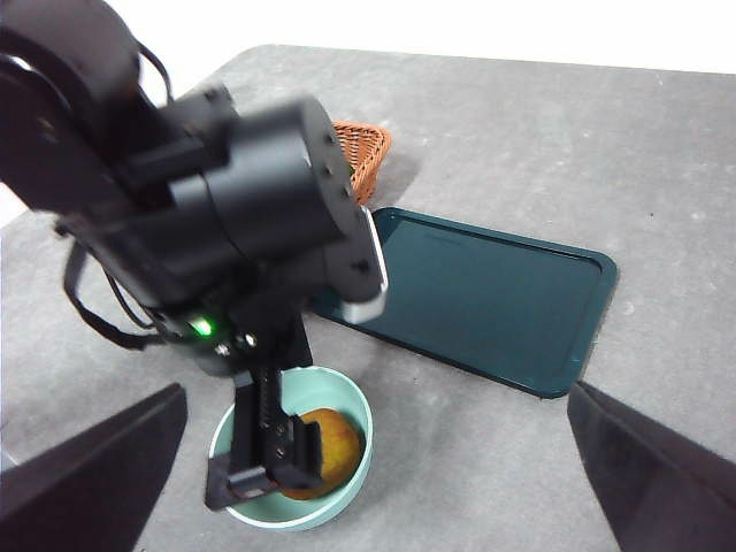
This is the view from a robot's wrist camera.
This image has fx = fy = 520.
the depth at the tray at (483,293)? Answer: 487 millimeters
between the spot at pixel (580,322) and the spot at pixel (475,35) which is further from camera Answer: The spot at pixel (475,35)
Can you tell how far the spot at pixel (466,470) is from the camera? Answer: 385 millimeters
